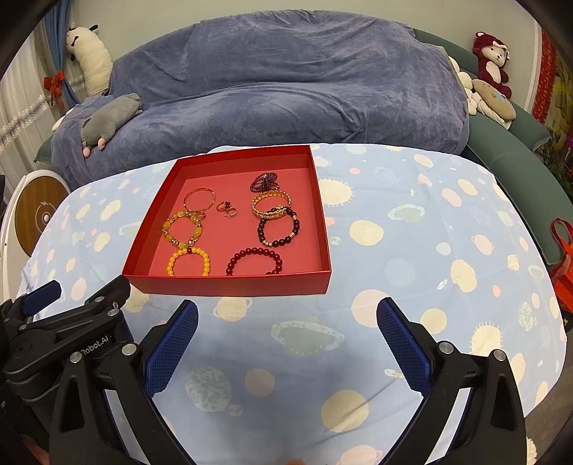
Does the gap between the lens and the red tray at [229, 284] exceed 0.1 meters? yes
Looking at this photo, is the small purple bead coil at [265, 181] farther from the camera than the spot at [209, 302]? yes
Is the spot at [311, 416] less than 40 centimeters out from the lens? yes
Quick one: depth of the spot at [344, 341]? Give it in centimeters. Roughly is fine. About 20 centimeters from the camera.
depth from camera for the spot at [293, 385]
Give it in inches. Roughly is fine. The spot at [293, 385] sits about 7 inches away.
